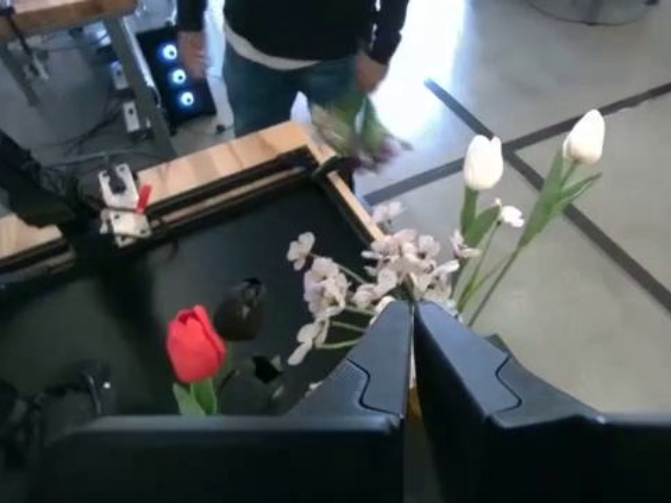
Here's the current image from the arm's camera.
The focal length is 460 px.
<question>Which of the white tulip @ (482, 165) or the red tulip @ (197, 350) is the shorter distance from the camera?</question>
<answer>Between the red tulip @ (197, 350) and the white tulip @ (482, 165), the nearer to the camera turns out to be the red tulip.</answer>
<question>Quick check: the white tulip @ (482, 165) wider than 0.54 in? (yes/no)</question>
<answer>yes</answer>
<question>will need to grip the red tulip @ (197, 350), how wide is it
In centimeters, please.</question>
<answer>The width of the red tulip @ (197, 350) is 2.9 cm.</answer>
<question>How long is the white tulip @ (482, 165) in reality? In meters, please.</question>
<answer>The physical length of the white tulip @ (482, 165) comes to roughly 0.045 m.</answer>
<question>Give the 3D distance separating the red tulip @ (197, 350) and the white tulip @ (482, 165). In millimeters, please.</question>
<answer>The distance of the red tulip @ (197, 350) from the white tulip @ (482, 165) is about 262 mm.</answer>
